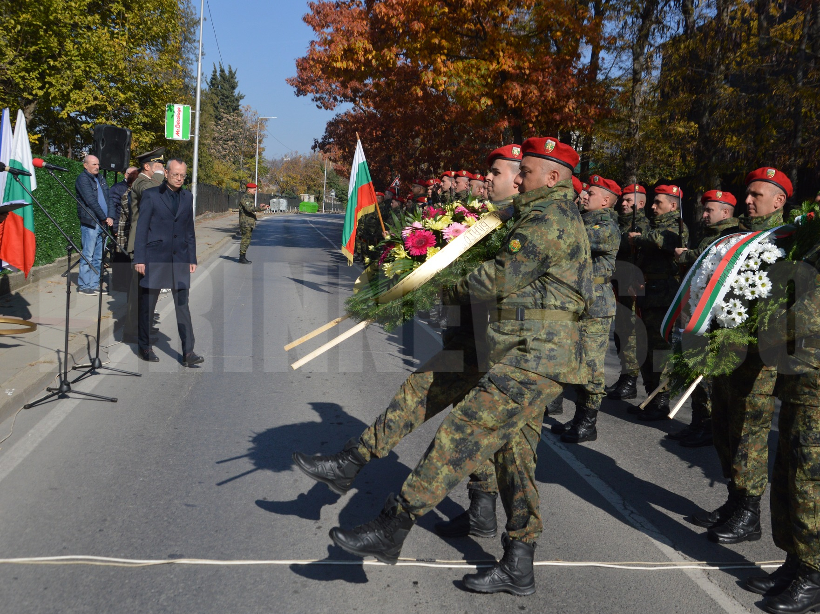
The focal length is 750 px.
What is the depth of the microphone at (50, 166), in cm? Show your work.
Edge pixels: (32, 162), (69, 169)
Real size across the line of sight ≈ 31.2 cm
Size in the image = √((69 - 32)² + (169 - 162)²) = 38 px
Distance = focal length × real size / size in the image = 750 × 31.2 / 38 = 615.8 cm
